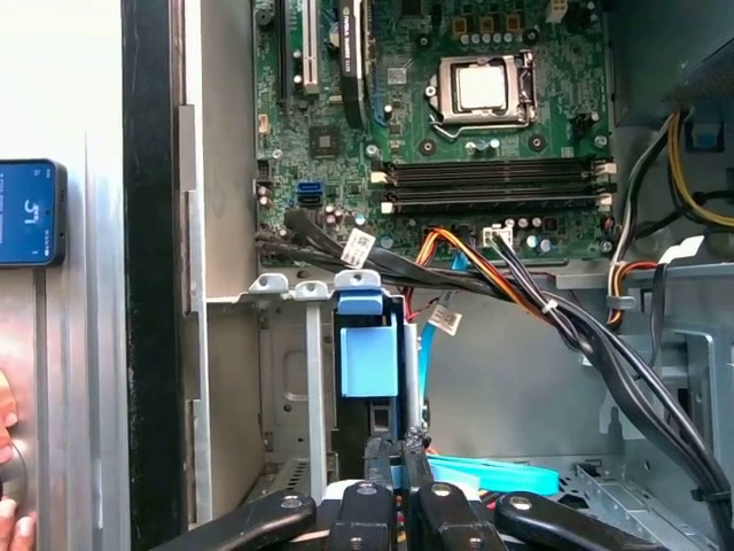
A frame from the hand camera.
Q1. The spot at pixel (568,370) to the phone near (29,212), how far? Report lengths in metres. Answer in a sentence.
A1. The 3D distance between the spot at pixel (568,370) and the phone near (29,212) comes to 0.408 m.

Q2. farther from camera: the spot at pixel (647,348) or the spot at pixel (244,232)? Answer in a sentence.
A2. For the spot at pixel (647,348) versus the spot at pixel (244,232), the deeper object is the spot at pixel (244,232).

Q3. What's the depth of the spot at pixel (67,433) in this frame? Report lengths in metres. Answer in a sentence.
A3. The spot at pixel (67,433) sits 0.337 m from the camera.

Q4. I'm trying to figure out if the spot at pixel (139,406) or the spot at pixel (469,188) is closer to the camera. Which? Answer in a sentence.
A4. Of the spot at pixel (139,406) and the spot at pixel (469,188), the shallower in depth is the spot at pixel (139,406).

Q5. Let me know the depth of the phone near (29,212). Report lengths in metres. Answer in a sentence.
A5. Along the camera's viewing axis, the phone near (29,212) is 0.328 m out.

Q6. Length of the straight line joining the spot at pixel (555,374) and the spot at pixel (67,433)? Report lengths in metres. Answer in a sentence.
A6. The estimated distance from the spot at pixel (67,433) to the spot at pixel (555,374) is 0.364 m.

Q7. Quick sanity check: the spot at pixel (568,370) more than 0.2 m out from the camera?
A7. Yes.

